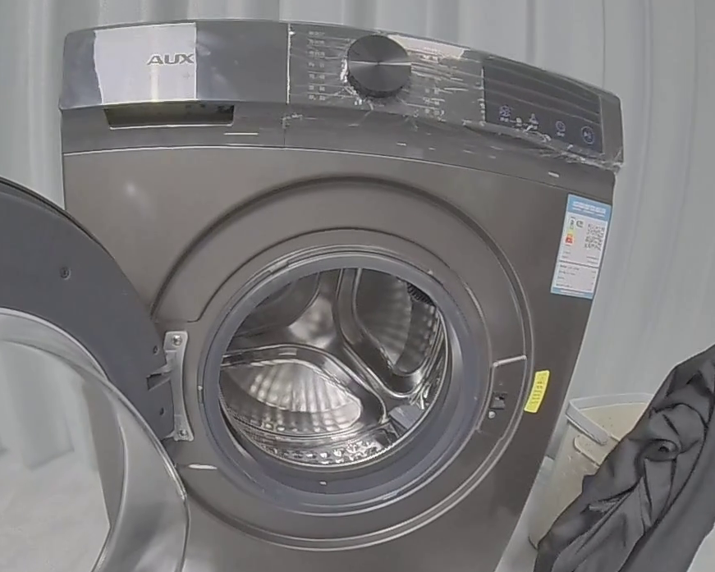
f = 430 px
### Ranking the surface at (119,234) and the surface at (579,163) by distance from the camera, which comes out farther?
The more distant is the surface at (579,163).

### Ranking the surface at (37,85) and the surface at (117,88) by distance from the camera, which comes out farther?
The more distant is the surface at (37,85).

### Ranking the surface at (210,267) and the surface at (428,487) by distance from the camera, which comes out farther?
The more distant is the surface at (428,487).

